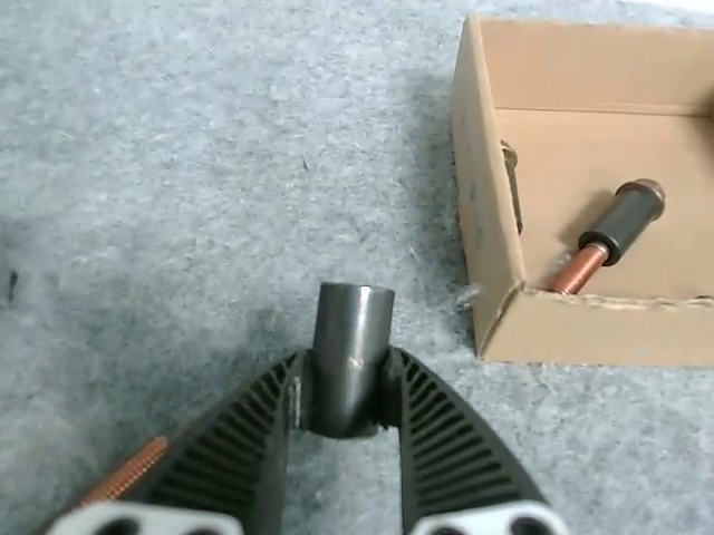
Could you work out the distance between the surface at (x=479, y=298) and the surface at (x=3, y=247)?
19.1 cm
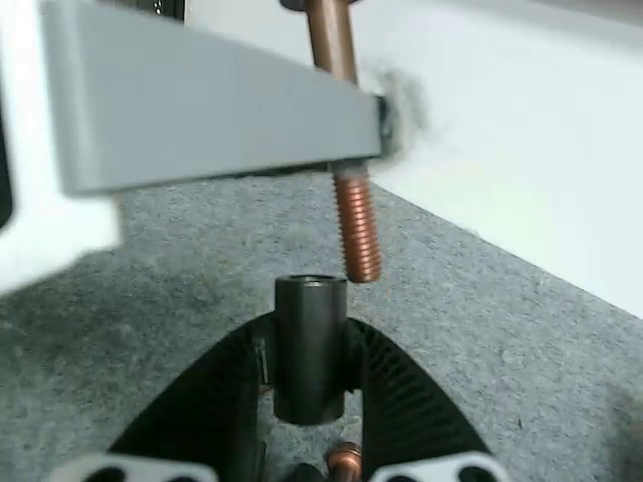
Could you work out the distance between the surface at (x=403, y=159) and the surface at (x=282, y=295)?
42.8 cm
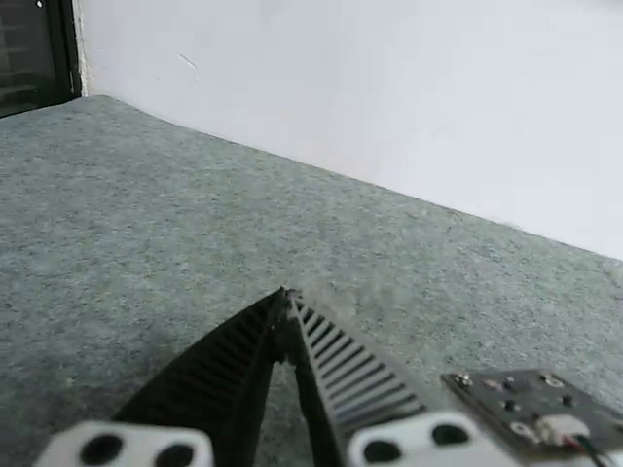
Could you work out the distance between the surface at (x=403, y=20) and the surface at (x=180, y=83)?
25.2 cm
